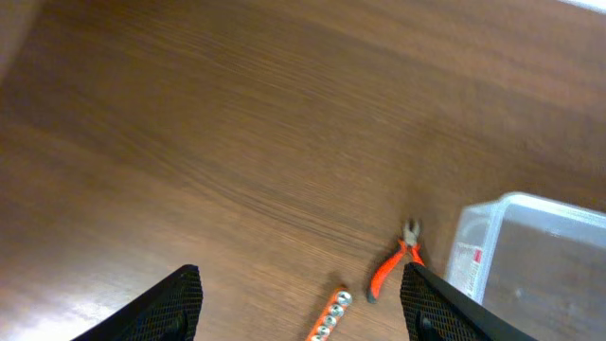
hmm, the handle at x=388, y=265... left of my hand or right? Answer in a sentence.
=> Aligning the TCP with the handle at x=388, y=265 requires a shift to the right.
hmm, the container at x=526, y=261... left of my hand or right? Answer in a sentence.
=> Aligning the TCP with the container at x=526, y=261 requires a shift to the right.
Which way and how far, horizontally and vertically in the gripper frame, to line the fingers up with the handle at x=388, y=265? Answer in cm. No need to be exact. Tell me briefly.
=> You'd move 10 cm to the right and 19 cm down.
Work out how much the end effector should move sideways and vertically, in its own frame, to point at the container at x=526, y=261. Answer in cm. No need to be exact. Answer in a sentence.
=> It's 27 cm to the right and 19 cm down in the gripper's frame.
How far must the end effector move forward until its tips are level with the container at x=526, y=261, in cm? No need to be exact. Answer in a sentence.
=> Along where the gripper points, the separation between its tips and the container at x=526, y=261 is 22 cm.
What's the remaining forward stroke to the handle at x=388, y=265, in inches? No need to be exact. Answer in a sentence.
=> Only counting the approach direction, the handle at x=388, y=265 is forward of the fingertip plane by 8 in.
